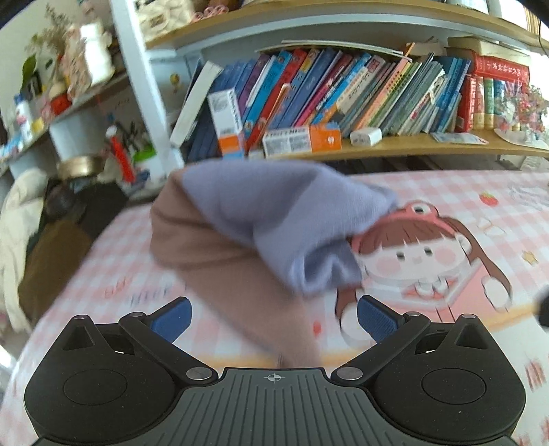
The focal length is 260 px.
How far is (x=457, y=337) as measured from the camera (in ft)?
0.215

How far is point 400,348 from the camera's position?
68 mm

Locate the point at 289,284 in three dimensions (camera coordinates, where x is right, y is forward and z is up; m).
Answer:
(0.011, 0.197, -0.037)

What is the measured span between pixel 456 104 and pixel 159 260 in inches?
25.73

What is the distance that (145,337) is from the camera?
0.241 ft

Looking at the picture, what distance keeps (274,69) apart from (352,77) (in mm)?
151

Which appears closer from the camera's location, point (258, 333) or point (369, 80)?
point (258, 333)

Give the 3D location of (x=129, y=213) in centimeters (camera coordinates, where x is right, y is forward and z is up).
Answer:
(-33.7, 52.1, 5.2)

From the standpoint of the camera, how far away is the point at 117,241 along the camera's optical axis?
0.432 meters

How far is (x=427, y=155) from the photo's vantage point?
23.21 inches

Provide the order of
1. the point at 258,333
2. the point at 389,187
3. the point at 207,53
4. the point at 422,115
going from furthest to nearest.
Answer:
1. the point at 207,53
2. the point at 422,115
3. the point at 389,187
4. the point at 258,333

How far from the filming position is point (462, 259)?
0.789ft

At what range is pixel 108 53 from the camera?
34.6 centimetres

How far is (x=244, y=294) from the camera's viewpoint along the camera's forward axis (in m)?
0.246

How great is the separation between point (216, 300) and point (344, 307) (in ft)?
0.426

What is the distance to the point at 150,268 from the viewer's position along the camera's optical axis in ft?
1.127

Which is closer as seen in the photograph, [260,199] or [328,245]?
[260,199]

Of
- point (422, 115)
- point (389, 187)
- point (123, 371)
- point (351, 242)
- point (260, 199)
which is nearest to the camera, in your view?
point (123, 371)

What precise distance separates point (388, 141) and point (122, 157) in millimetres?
572

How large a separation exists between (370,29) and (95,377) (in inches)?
28.47

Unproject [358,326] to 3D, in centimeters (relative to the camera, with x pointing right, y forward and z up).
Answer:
(7.6, 21.5, -8.2)

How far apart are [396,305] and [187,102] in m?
0.443

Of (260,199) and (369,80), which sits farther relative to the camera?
(369,80)
